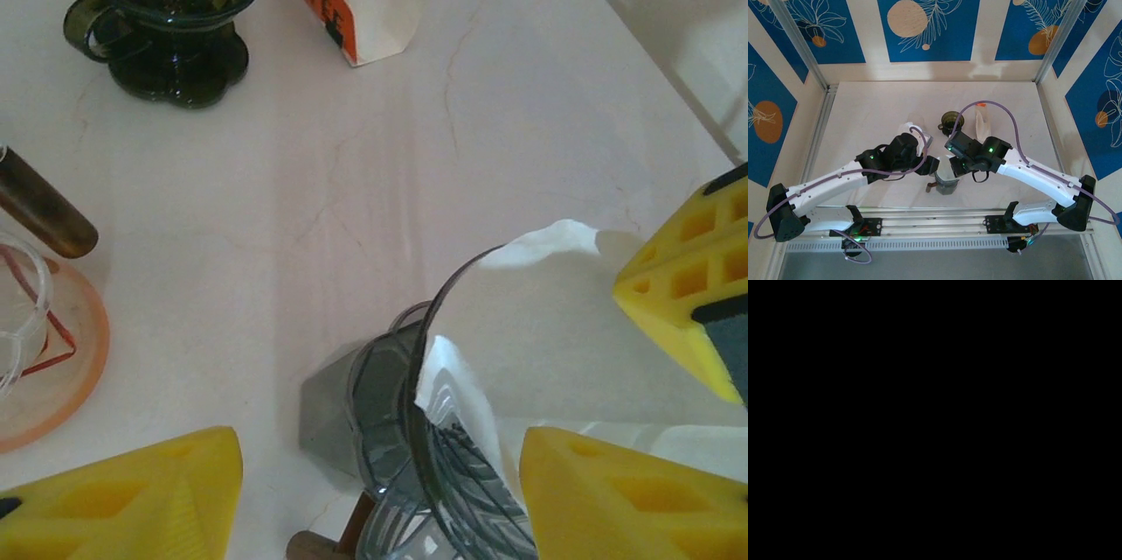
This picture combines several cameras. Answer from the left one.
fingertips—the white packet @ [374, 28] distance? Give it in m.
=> 0.34 m
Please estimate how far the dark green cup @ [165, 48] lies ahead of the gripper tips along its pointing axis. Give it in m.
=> 0.25 m
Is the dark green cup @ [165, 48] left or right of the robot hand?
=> left
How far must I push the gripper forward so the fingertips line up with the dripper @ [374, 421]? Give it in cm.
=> 8 cm
